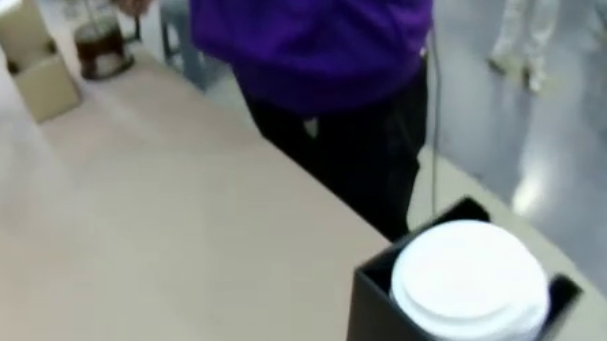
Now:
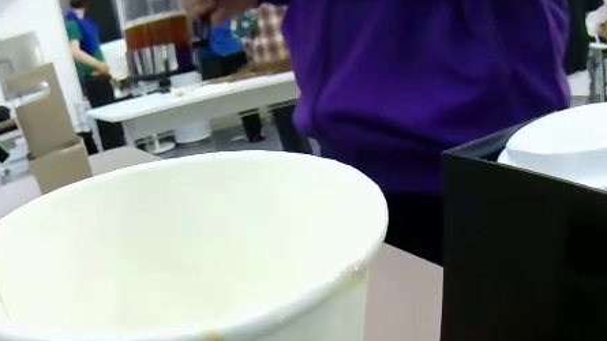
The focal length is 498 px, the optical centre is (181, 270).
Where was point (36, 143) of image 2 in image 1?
[12, 48]
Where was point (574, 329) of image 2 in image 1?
out of view
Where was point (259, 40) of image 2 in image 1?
out of view
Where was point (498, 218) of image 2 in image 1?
[381, 319]
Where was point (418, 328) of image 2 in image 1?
[344, 295]
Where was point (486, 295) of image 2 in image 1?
out of view
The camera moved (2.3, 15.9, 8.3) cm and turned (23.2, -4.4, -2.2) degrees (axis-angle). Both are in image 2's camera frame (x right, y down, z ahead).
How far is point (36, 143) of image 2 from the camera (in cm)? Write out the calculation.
Same point in image 1: (12, 48)
Lens distortion: too large to triangulate
Depth ≈ 77.1 cm
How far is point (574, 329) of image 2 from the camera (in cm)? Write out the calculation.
Same point in image 1: out of view, so can't triangulate
Depth ≈ 13.2 cm
